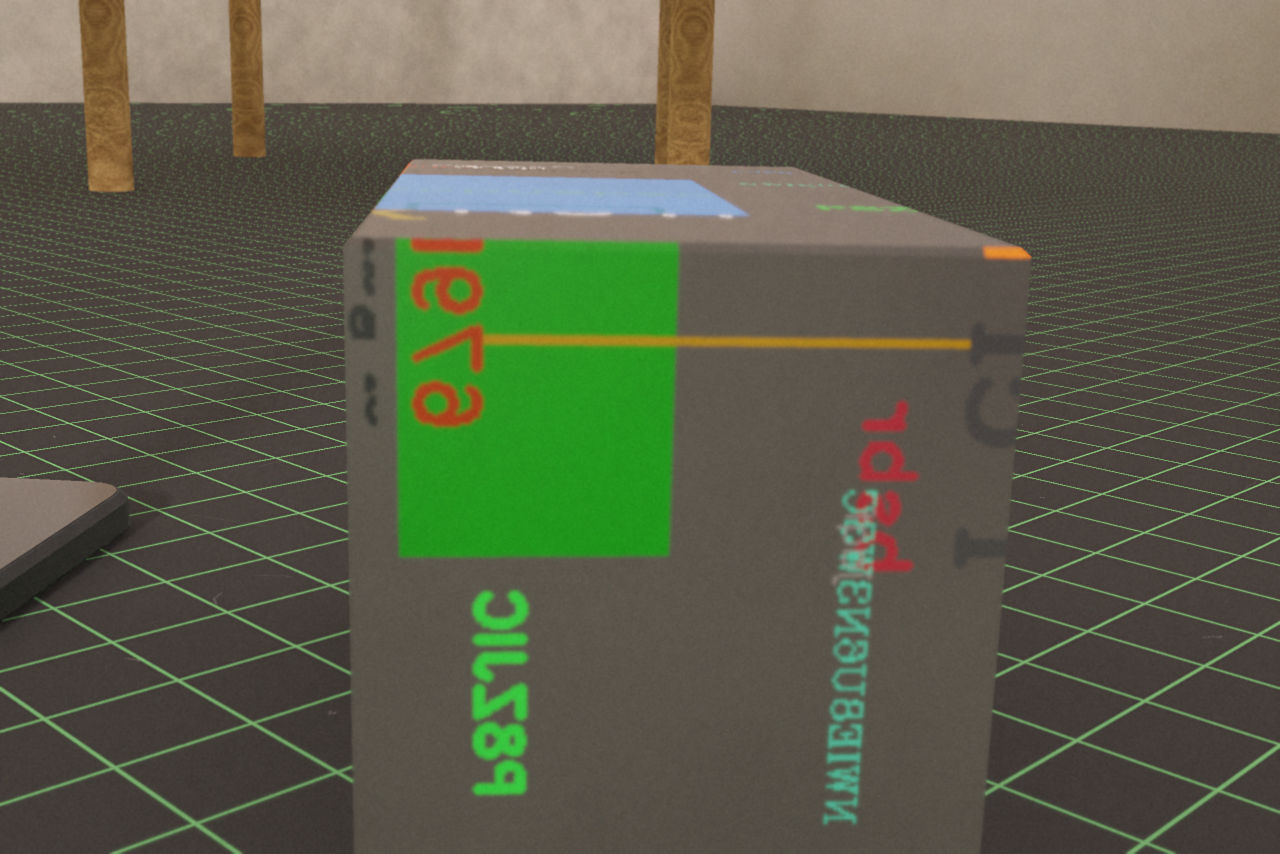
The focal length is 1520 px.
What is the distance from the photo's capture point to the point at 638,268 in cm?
13.9

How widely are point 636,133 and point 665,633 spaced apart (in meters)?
1.93

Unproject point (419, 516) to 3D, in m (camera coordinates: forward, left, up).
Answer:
(0.143, 0.021, -0.008)

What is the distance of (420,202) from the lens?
0.17 metres

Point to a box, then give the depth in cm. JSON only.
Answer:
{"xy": [673, 512], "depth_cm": 14.5}

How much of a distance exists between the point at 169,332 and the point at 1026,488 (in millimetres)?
293

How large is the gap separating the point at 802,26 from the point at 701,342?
3.43 metres

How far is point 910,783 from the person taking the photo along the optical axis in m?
0.15

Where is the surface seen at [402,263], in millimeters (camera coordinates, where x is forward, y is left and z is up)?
(137, 21, 15)

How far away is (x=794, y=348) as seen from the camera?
142mm

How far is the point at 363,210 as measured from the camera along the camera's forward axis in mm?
916

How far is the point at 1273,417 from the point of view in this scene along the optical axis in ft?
1.38

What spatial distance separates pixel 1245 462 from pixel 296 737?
0.26 m

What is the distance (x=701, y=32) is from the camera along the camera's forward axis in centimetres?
97.4

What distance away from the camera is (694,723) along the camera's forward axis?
0.493 ft

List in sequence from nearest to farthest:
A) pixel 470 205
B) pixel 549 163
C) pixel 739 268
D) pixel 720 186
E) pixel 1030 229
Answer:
pixel 739 268 → pixel 470 205 → pixel 720 186 → pixel 549 163 → pixel 1030 229

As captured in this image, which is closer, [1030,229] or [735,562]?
[735,562]

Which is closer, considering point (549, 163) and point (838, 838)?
point (838, 838)
